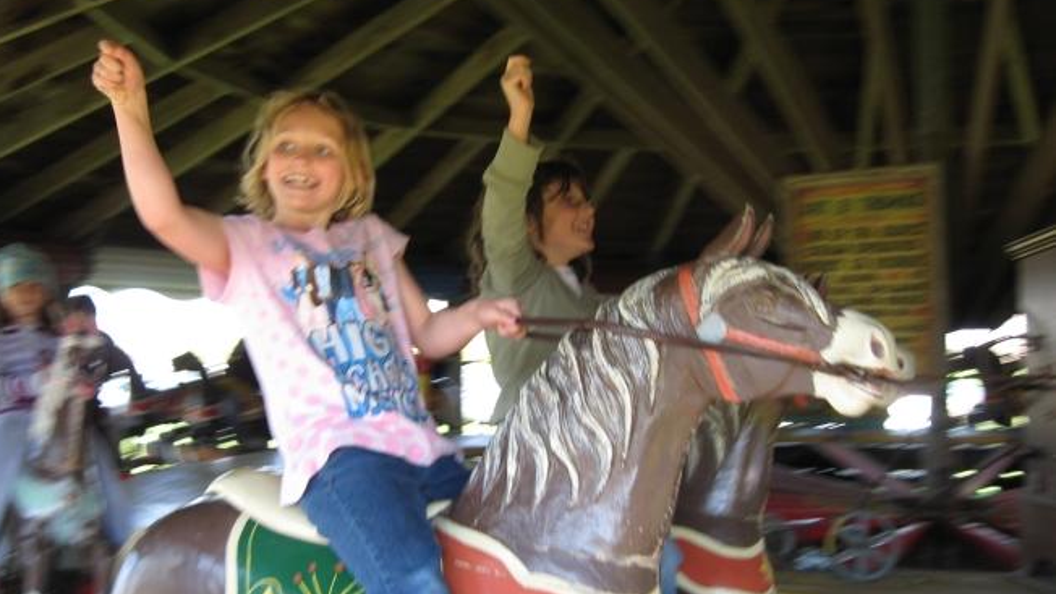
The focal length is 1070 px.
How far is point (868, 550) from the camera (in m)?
4.10
